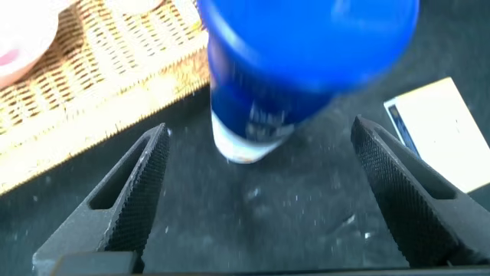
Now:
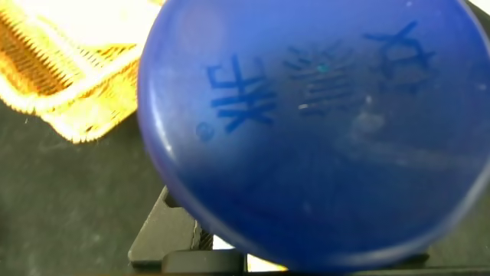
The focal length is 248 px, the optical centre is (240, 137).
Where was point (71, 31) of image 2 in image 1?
out of view
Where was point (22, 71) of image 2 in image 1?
out of view
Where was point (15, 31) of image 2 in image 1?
out of view
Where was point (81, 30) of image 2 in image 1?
out of view
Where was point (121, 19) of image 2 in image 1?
out of view
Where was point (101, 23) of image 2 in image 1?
out of view
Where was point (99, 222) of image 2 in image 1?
hidden
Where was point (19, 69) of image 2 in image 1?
out of view
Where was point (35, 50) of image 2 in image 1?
out of view
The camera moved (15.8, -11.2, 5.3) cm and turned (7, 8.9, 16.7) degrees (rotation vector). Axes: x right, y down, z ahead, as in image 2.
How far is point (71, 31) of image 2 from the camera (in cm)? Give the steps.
Same point in image 1: out of view, so can't triangulate
Estimated depth: about 21.4 cm
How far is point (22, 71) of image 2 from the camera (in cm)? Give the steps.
Same point in image 1: out of view, so can't triangulate
Estimated depth: about 22.7 cm
